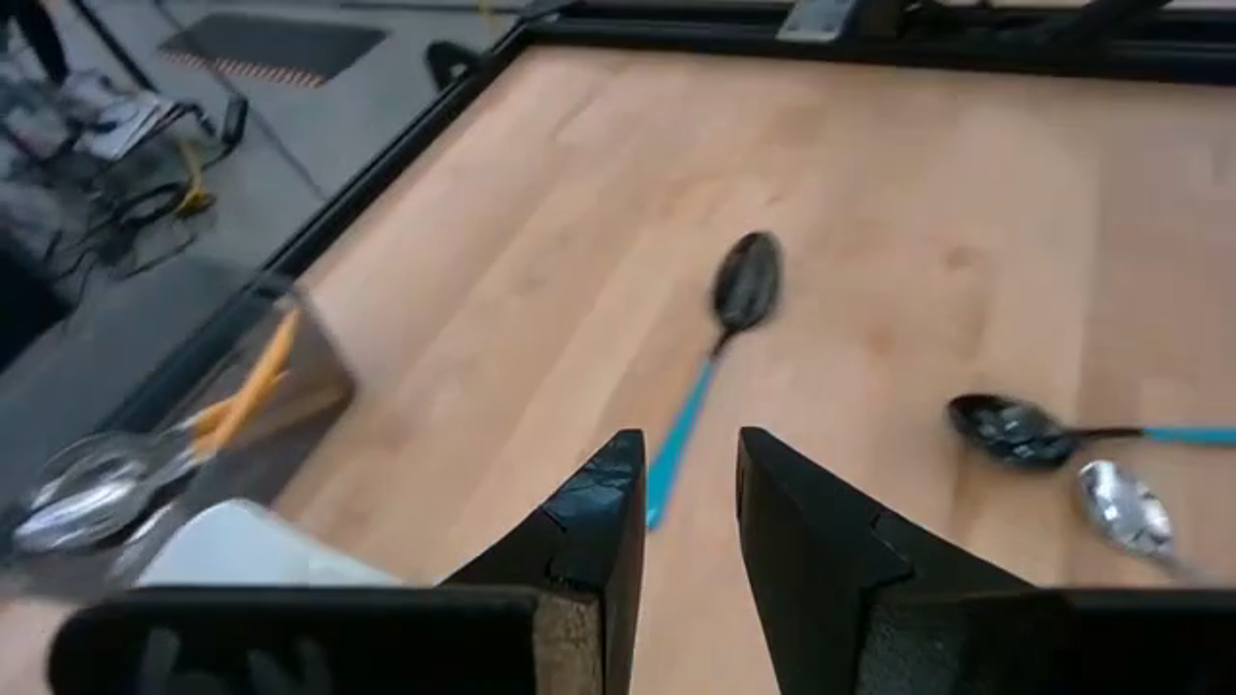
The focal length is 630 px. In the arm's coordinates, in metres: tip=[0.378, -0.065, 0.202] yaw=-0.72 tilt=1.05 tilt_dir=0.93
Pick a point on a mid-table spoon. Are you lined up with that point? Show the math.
Mid-table spoon: at (719, 348)
Going straight down, the gripper lands: below the image
Gap right in the image ≈ 0.022 m
Gap up in the image ≈ 0.195 m
Image right, in the arm's axes = (cos(yaw), sin(yaw)) = (cos(-0.72), sin(-0.72)) = (0.752, -0.659)
Image up, in the arm's axes = (-sin(yaw), cos(yaw)) = (0.659, 0.752)
Move = gap right * image right + gap up * image up = 0.022 * (0.752, -0.659) + 0.195 * (0.659, 0.752) = (0.145, 0.132) m
Target = tip + move = (0.378, -0.065) + (0.145, 0.132) = (0.523, 0.067) m
Length of the move = sqrt(0.145^2 + 0.132^2) = 0.196 m
Lined up (within 0.02 m)? 0.196 >= 0.02, so no
